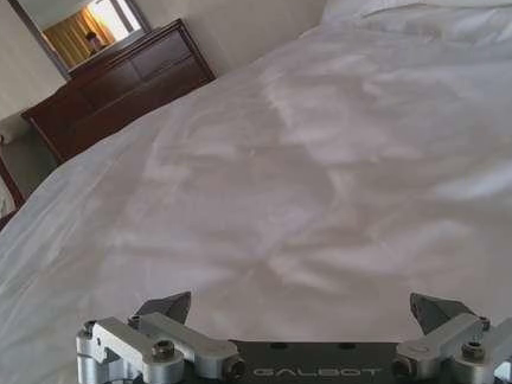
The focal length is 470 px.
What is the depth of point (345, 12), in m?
1.29
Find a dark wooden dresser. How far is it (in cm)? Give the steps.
Location: (130, 82)
Opposite edges: (39, 132), (196, 46)
Size in the image = sqrt((196 - 39)**2 + (132 - 46)**2) = 179 px
Real size ~ 113.6 cm
Depth = focal length * real size / size in the image = 470 * 113.6 / 179 = 298.3 cm
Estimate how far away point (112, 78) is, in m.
2.88
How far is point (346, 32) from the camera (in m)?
1.00
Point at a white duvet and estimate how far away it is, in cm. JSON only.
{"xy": [454, 141], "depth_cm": 39.7}
